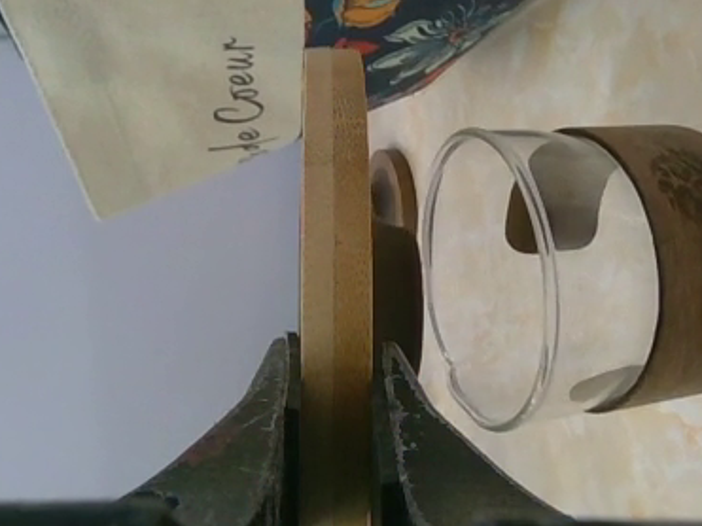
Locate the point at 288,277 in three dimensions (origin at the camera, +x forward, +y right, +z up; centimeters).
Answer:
(95.5, -8.0, -1.8)

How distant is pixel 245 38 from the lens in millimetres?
282

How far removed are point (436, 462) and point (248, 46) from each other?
0.232 m

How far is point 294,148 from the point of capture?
971 mm

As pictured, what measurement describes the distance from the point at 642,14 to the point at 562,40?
6.2cm

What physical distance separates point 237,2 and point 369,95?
10.2 cm

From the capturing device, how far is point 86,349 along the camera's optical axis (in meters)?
0.892

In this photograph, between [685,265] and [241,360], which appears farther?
[241,360]

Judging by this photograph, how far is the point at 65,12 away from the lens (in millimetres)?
250

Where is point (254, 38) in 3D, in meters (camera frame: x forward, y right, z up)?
(0.283, -0.037, 0.086)

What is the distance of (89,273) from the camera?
0.900 m

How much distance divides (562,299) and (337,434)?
69 mm

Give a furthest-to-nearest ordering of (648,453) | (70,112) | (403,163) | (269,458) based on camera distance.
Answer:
(403,163)
(648,453)
(70,112)
(269,458)

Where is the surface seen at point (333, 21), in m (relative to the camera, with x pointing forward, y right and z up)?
(0.285, -0.007, 0.093)

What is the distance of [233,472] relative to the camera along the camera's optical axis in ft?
0.276

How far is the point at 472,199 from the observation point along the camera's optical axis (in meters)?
0.196

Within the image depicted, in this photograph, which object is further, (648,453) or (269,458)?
(648,453)

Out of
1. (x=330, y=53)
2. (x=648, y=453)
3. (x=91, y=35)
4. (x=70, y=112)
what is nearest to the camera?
(x=330, y=53)

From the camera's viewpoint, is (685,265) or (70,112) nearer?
(685,265)

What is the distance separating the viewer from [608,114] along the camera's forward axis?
13.19 inches

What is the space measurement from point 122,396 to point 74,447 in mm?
78

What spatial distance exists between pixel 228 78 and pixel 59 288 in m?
0.669

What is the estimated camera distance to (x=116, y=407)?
89.5cm
